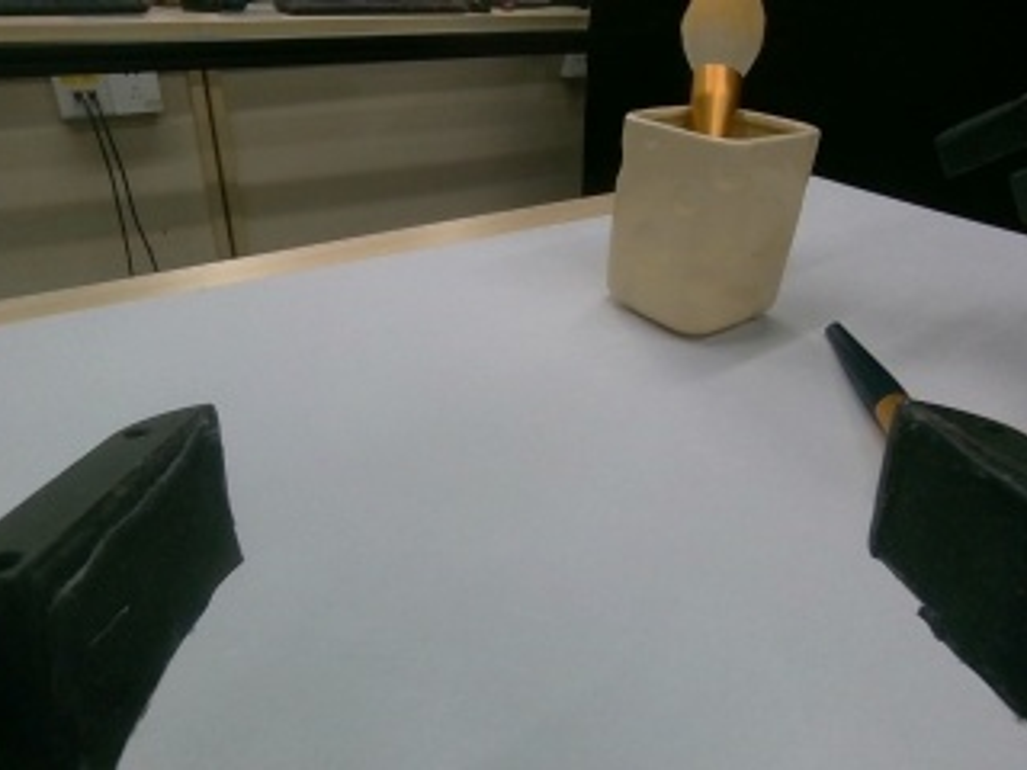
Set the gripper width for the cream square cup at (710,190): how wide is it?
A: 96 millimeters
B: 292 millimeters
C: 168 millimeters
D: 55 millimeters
A
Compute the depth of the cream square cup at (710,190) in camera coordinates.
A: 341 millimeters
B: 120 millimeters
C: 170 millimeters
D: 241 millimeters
A
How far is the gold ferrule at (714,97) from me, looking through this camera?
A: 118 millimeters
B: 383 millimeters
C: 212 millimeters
B
